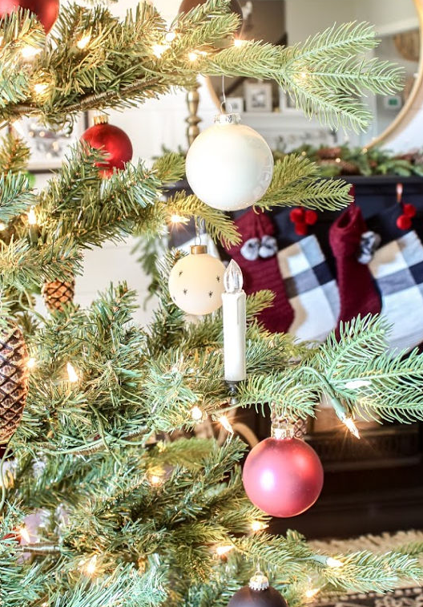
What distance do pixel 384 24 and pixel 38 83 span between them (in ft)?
6.42

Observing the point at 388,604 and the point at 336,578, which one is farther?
the point at 388,604

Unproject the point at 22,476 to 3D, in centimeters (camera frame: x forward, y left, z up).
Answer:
(90, 23, -21)

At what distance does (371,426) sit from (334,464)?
18cm

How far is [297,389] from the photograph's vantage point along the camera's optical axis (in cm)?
69

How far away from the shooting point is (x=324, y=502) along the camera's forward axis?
240 centimetres

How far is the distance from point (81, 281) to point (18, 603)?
66.5 inches

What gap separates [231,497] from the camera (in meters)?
0.95

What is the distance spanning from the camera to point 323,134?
247 cm

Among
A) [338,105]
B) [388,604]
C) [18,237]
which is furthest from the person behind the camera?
[388,604]

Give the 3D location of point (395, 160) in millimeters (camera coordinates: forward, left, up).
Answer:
(2249, -543, 421)

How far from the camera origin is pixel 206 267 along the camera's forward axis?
85 centimetres

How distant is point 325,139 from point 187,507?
1.80 meters

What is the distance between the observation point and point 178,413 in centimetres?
69

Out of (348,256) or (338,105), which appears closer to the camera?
(338,105)

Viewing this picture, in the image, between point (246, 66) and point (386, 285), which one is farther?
point (386, 285)

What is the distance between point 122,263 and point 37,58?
1.66 metres

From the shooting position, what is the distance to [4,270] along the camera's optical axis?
2.21ft

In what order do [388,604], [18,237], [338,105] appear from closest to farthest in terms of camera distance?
[338,105] → [18,237] → [388,604]

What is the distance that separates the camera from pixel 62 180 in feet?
2.48

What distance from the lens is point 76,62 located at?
73 centimetres

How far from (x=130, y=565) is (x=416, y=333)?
169 centimetres

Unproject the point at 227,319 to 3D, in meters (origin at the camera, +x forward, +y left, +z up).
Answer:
(0.72, -0.02, -0.02)
